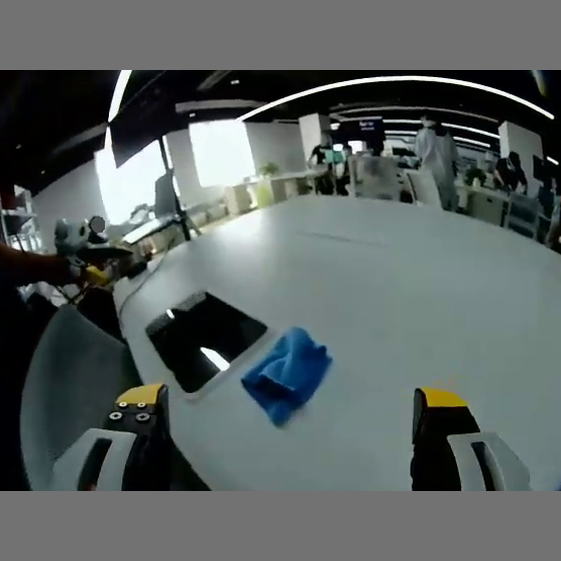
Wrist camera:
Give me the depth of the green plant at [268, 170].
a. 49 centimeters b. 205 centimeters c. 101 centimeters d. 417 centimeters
d. 417 centimeters
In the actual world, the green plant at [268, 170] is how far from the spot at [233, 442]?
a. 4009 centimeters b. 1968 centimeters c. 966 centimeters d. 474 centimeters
d. 474 centimeters
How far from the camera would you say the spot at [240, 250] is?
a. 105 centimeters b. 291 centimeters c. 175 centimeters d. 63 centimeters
d. 63 centimeters
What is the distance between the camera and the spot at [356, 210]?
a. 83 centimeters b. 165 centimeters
a. 83 centimeters
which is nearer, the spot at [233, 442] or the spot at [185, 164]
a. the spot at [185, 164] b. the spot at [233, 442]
b. the spot at [233, 442]
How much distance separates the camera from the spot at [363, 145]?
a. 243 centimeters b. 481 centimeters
a. 243 centimeters
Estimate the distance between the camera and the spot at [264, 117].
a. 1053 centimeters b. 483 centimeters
b. 483 centimeters
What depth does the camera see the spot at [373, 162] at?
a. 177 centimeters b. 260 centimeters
a. 177 centimeters
